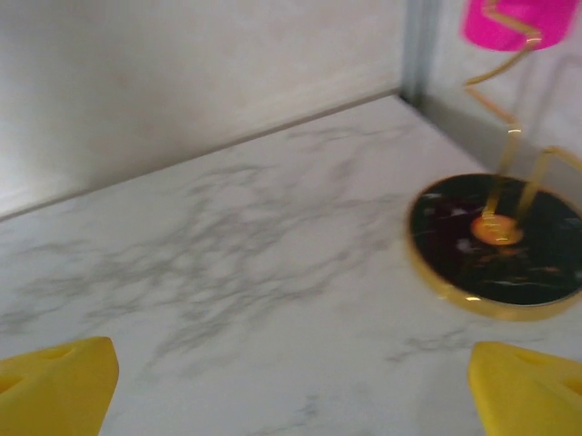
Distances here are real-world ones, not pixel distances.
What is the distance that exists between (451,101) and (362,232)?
0.887 ft

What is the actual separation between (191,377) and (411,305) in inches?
7.43

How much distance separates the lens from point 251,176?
44.5cm

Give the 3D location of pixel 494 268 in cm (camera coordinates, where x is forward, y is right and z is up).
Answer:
(29.0, 16.6, -3.9)

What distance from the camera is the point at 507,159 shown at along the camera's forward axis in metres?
0.42

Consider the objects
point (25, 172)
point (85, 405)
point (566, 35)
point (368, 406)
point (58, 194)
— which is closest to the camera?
point (85, 405)

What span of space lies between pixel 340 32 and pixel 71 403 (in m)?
0.48

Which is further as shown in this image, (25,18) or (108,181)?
(108,181)

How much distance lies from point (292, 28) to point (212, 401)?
0.41 meters

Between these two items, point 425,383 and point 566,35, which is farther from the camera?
point 566,35

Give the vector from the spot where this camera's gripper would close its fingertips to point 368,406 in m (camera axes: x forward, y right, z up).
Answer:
(0.159, 0.055, -0.096)

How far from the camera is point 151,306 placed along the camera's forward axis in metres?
0.33

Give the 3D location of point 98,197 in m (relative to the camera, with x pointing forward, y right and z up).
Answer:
(0.458, -0.247, 0.030)

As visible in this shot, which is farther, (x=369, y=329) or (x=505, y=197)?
(x=505, y=197)

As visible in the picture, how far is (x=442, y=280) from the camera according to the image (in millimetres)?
290

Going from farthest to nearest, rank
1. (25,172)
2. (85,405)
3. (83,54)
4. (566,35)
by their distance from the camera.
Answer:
(25,172)
(83,54)
(566,35)
(85,405)

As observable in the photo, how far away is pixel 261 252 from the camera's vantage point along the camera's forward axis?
0.36 meters

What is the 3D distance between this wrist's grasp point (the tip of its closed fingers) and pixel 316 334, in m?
0.21

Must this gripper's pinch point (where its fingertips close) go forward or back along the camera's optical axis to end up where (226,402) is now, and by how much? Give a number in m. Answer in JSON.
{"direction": "forward", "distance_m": 0.174}

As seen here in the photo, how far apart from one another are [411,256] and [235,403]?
0.19 meters

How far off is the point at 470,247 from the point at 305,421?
7.70 inches

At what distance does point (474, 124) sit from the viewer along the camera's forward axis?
0.47m

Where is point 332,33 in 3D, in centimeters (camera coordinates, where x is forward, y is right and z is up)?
(44.8, 5.2, 23.7)

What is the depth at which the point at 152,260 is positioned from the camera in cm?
37.3

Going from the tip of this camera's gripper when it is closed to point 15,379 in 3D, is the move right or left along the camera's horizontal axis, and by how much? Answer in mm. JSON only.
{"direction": "left", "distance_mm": 55}

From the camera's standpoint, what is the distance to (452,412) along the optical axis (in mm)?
242

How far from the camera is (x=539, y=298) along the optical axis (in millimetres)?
267
